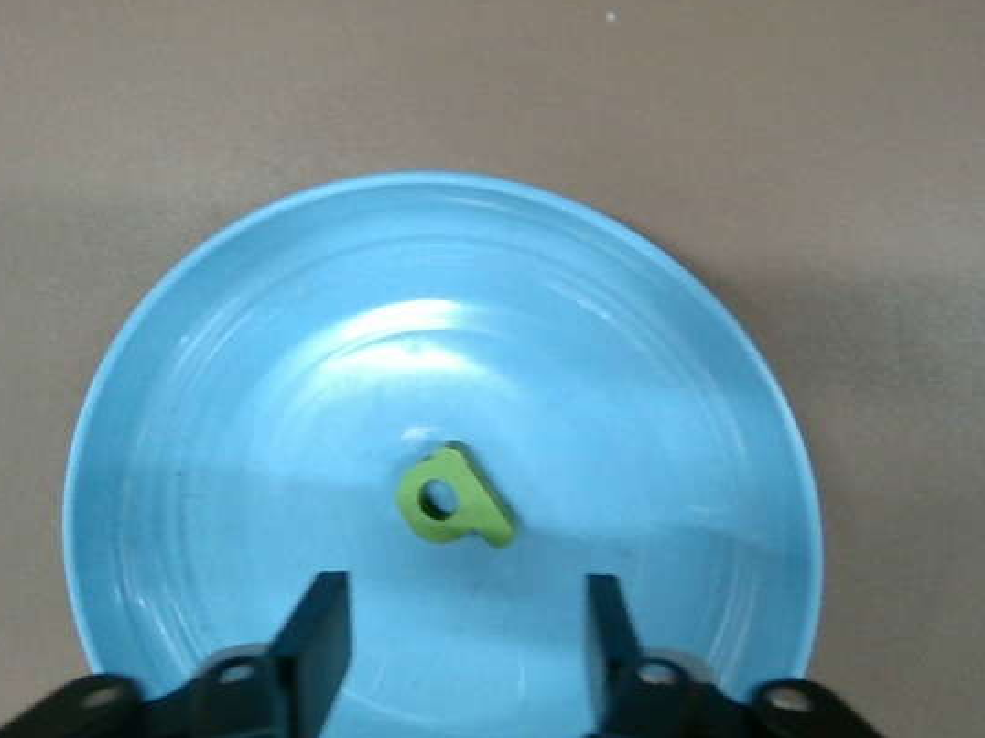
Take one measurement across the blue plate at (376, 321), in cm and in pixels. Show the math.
Real size ≈ 19.4 cm
Edges: (67, 480), (814, 489)
Size in the image = sqrt((814 - 67)^2 + (489 - 480)^2) = 747 px
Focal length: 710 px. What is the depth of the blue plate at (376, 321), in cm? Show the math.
Distance from the camera = focal length * real size / size in the image = 710 * 19.4 / 747 = 18.4 cm
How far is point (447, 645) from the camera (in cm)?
20.6
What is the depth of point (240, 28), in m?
0.20
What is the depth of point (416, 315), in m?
0.20
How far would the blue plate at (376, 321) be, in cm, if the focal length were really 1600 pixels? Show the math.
Distance from the camera = focal length * real size / size in the image = 1600 * 19.4 / 747 = 41.6 cm
